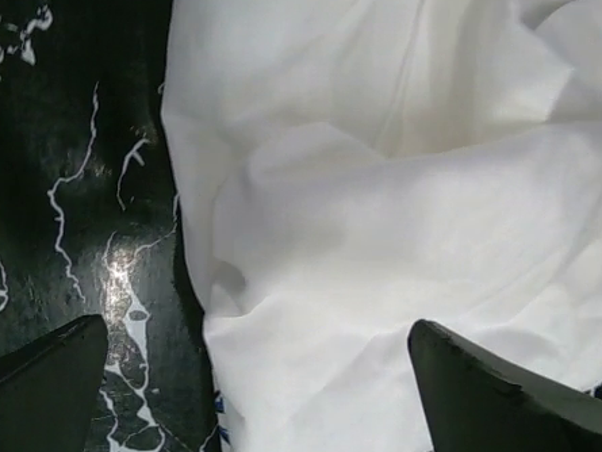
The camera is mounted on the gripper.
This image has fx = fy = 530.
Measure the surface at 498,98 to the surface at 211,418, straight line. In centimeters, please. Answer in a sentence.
The straight-line distance between the surface at 498,98 and the surface at 211,418 is 19.0 centimeters.
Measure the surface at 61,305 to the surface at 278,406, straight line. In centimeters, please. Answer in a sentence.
The straight-line distance between the surface at 61,305 and the surface at 278,406 is 9.7 centimeters.
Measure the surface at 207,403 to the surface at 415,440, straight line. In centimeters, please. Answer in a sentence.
The straight-line distance between the surface at 207,403 and the surface at 415,440 is 11.7 centimeters.
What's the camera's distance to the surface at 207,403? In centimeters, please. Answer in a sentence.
Along the camera's viewing axis, the surface at 207,403 is 23.8 centimeters out.
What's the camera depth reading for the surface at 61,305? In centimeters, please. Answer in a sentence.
The camera sees the surface at 61,305 at a depth of 19.5 centimeters.
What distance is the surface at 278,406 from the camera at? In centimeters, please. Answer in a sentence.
The camera sees the surface at 278,406 at a depth of 21.8 centimeters.
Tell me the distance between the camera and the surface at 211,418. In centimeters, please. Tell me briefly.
The depth of the surface at 211,418 is 24.2 centimeters.
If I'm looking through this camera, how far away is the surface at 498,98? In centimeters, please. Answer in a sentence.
Measured from the camera, the surface at 498,98 is 22.6 centimeters away.
